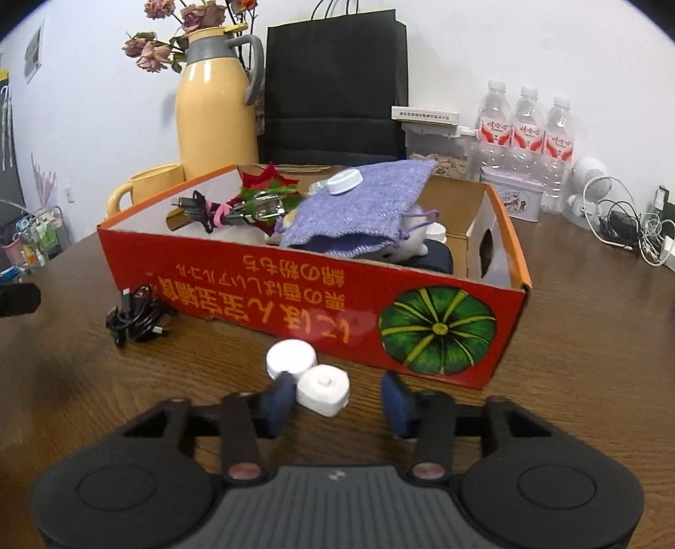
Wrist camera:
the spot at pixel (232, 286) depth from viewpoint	0.19m.
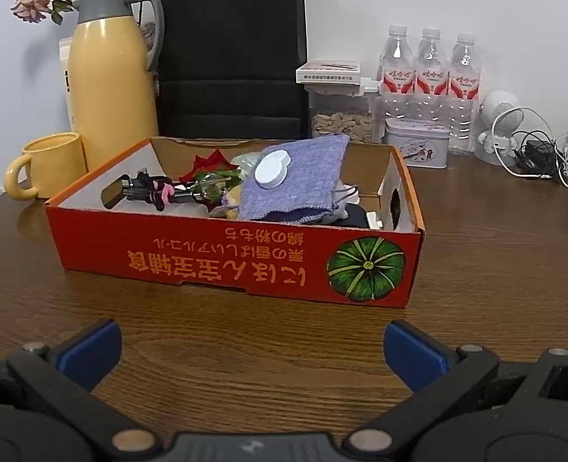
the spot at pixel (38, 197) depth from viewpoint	0.53m.
